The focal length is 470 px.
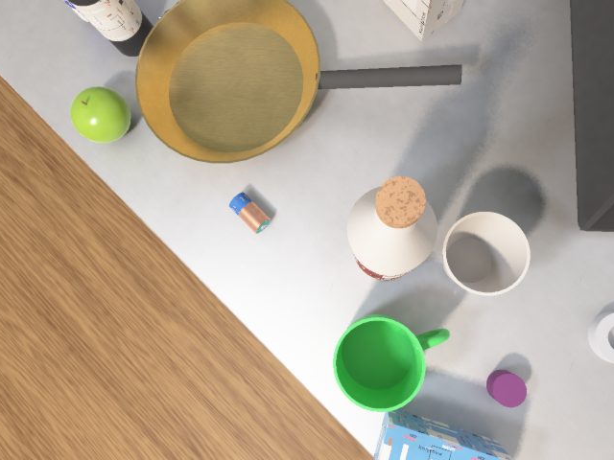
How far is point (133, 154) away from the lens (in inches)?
25.26

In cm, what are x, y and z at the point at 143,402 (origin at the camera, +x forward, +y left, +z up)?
(147.8, 51.0, -53.8)

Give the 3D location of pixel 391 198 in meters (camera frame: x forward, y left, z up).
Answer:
(0.284, -0.052, 0.019)

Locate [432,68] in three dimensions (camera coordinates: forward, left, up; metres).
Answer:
(0.533, -0.144, 0.185)

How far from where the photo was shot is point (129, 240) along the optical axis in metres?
1.563

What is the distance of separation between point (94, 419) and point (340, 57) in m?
1.392

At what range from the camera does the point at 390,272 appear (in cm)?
39.0

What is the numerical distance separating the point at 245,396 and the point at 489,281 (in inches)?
42.99

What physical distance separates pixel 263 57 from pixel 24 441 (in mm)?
1512

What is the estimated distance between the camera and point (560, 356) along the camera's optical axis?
534 millimetres

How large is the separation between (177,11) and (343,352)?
488 millimetres

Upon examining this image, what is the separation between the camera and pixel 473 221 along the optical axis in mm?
502

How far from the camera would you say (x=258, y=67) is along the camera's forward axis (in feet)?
2.074

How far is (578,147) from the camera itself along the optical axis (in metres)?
0.548

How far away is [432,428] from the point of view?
0.499 m

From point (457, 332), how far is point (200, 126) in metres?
0.420

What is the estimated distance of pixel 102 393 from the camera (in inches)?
59.02

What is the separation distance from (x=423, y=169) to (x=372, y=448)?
13.44 inches
